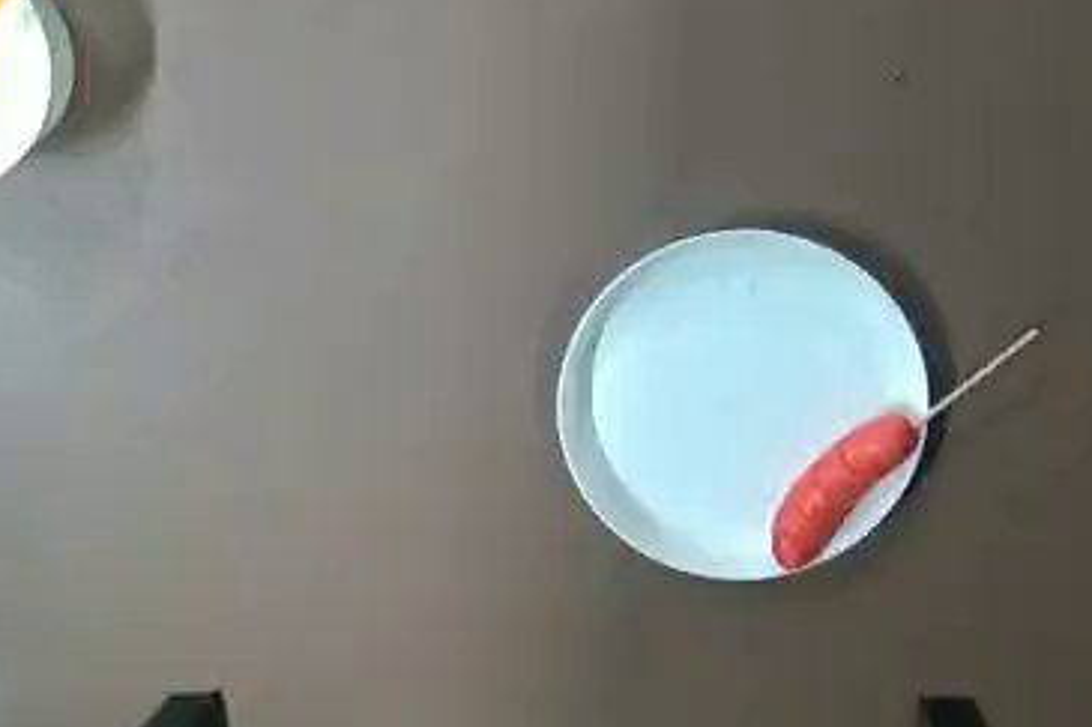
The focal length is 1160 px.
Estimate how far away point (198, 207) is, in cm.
57.7
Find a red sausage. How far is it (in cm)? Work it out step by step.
Pixel: (869, 453)
Edge pixels: (775, 552), (902, 413)
Apparent size = √((902 − 775)² + (552 − 413)²) = 188 px
Physical size ≈ 9.4 cm
Depth = focal length × physical size / apparent size = 1160 × 9.4 / 188 = 58.0 cm
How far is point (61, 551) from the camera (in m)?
0.626
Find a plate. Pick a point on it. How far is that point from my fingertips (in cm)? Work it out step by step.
Where the fingertips would meet: at (580, 707), depth ≈ 15.6 cm
Plate: at (737, 348), depth ≈ 57.9 cm
Forward = object depth − fingertip depth = 57.9 − 15.6 = 42.3 cm
Right of the fingertips ≈ 5.5 cm
Down from the fingertips ≈ -3.1 cm
Total distance = √(forward² + right² + down²) = √(42.3² + 5.5² + (-3.1)²) = 42.8 cm
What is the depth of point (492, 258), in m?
0.577
